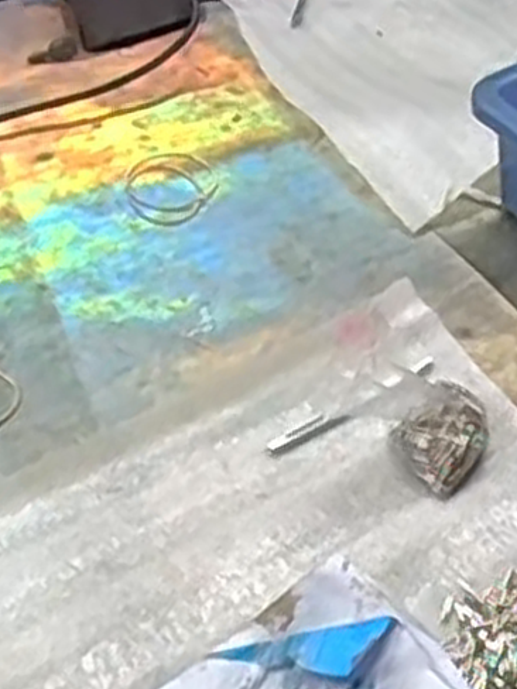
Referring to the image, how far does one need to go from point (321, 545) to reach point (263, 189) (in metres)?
0.239

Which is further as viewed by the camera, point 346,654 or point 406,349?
point 406,349

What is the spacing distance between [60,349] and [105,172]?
0.450 feet

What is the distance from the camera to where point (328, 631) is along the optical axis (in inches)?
14.63

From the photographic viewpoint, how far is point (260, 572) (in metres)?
0.434

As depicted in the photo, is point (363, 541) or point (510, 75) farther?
point (510, 75)

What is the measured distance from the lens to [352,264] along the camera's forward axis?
22.18 inches

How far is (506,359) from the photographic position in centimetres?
50.8

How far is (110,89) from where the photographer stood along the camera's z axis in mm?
680

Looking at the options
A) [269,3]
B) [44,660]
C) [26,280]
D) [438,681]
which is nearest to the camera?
[438,681]

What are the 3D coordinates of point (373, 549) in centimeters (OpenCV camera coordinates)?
(4.7, 8.3, 44.1)

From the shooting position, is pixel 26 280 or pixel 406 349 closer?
pixel 406 349

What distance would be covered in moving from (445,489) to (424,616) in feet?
0.189

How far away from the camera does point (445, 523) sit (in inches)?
17.67

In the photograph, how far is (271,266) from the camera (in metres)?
0.563

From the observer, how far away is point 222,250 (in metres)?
0.574

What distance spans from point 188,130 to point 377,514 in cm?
29.6

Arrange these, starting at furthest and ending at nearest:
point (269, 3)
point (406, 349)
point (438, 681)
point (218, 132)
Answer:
point (269, 3) → point (218, 132) → point (406, 349) → point (438, 681)

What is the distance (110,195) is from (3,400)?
150mm

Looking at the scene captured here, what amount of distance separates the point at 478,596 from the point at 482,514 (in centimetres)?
3.7

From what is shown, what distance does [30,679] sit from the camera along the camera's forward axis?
40.9 cm

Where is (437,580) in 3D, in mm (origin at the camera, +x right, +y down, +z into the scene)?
(72, 94, 432)

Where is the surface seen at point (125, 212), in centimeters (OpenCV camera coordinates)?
(-7.5, -7.5, 59.9)
